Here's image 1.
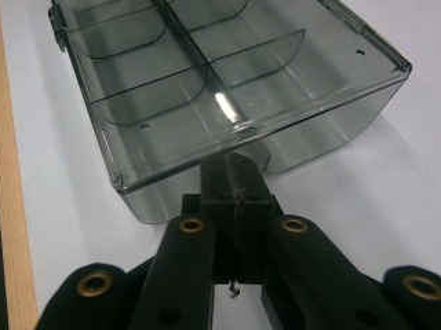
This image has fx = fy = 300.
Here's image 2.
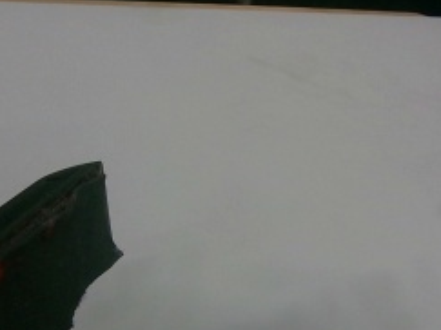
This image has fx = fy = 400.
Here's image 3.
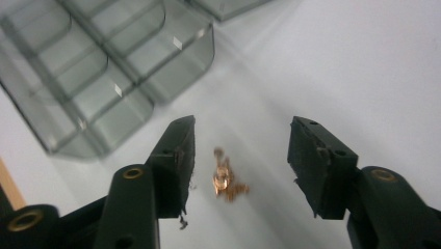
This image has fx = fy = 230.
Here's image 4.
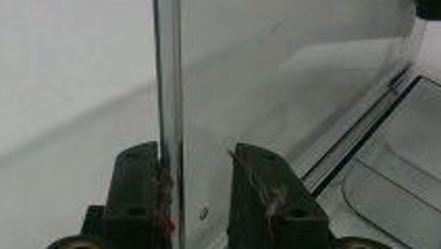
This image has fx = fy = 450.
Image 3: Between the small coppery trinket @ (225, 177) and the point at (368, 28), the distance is 7.0 inches.
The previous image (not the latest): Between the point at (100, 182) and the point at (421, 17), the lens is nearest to the point at (100, 182).
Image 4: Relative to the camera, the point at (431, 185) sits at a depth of 9.6 inches.
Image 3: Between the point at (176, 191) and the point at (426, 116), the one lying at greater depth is the point at (426, 116).
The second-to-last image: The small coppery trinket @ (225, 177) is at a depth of 6.2 inches.
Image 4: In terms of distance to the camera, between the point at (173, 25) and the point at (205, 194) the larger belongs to the point at (205, 194).
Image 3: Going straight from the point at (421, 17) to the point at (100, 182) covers 11.6 inches.
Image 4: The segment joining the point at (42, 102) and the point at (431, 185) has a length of 7.9 inches.
